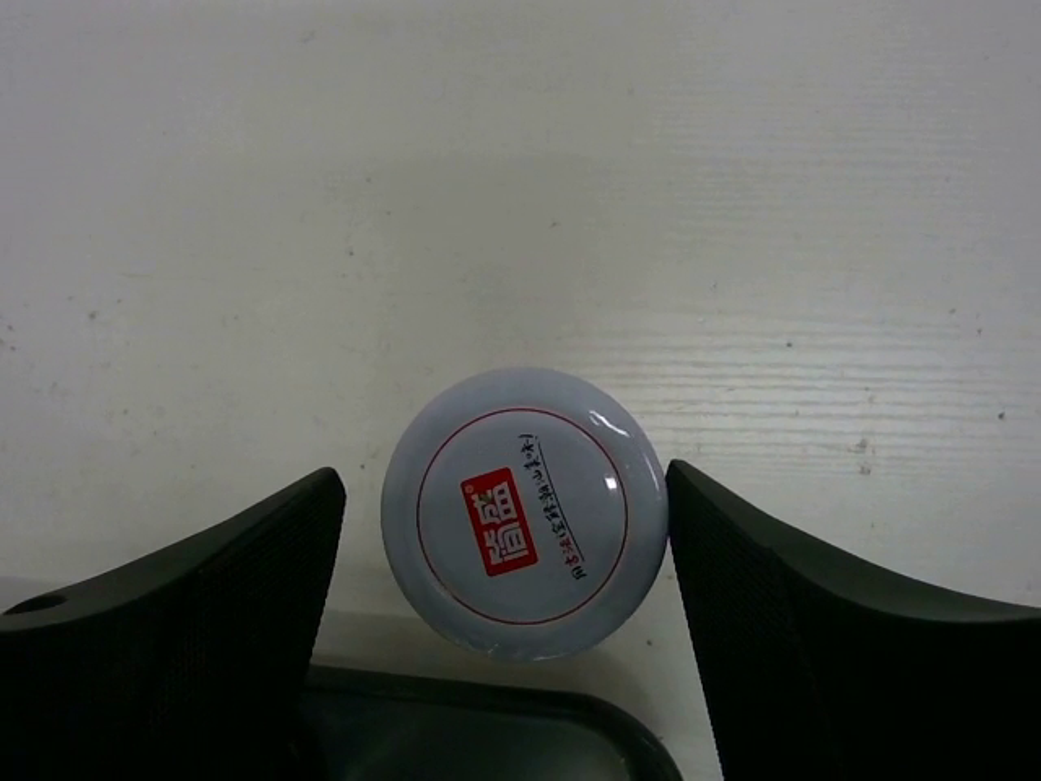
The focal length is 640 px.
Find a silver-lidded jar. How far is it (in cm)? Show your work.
Location: (524, 537)
Endpoints: (523, 370), (523, 659)
Span in the image = 659 - 370 = 289 px
Actual span ≈ 6.0 cm
Distance = focal length * actual span / span in the image = 640 * 6.0 / 289 = 13.3 cm
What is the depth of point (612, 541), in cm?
12.8
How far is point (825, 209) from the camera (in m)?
0.223
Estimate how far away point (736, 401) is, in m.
0.221
